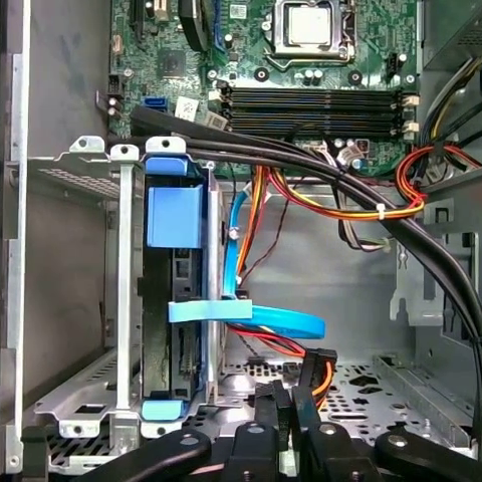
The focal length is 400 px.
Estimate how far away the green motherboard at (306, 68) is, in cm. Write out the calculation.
Physical size ≈ 24.6 cm
Edges: (111, 68), (416, 68)
Size in the image = 416 - 111 = 305 px
Distance from the camera = focal length * physical size / size in the image = 400 * 24.6 / 305 = 32.3 cm
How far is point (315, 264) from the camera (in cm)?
33.3
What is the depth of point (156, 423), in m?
0.17
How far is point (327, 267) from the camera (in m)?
0.33
